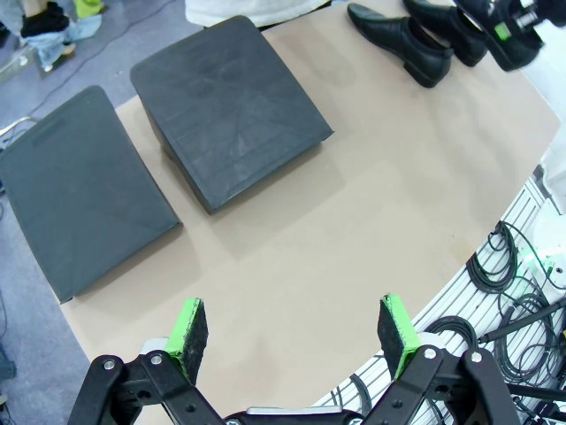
Input: In this picture, how far from the camera is point (134, 197)? Answer in centimetres. Roughly is fine. Reply in plain English.
Output: Somewhere near 40cm.
Input: In this picture, how far from the camera is point (360, 293)? Answer in centimetres. Roughly is fine. Reply in plain English.
Output: Somewhere near 46cm.
Input: In this picture, how far from the camera is point (157, 46)? Answer in centimetres. Roughly is fine. Reply in plain English.
Output: Somewhere near 170cm.
Input: In this picture, how far from the camera is point (376, 93)? Answer in centimetres. Roughly is fine. Reply in plain English.
Output: Somewhere near 57cm.
Input: In this picture, how far from the camera is point (256, 81)? Answer in centimetres. Roughly is fine. Reply in plain English.
Output: Somewhere near 45cm.
Input: In this picture, how far from the camera is point (202, 17)? Answer in centimetres. Roughly is fine. Reply in plain English.
Output: Somewhere near 59cm.
Input: What's the camera's distance to point (272, 343)? Answer in centimetres. Roughly is fine. Reply in plain English.
Output: Estimated at 43cm.
